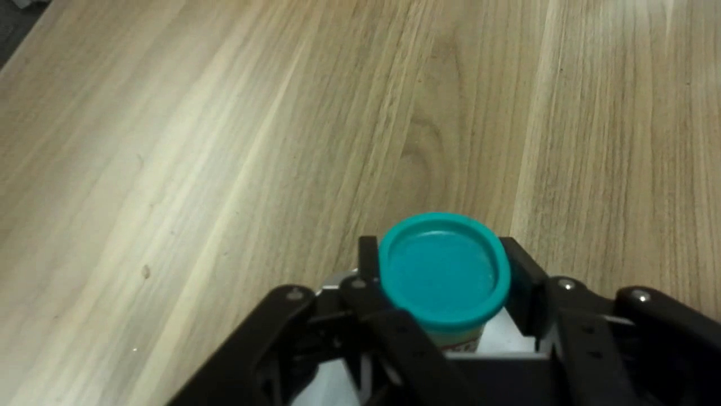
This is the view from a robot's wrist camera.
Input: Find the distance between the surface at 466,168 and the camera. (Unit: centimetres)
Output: 25.3
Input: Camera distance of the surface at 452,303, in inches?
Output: 5.7
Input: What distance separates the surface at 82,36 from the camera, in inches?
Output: 8.6
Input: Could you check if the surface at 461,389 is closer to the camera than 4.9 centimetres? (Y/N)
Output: N
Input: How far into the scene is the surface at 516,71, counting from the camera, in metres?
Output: 0.285
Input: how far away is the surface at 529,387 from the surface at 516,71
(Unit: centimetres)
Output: 24.8
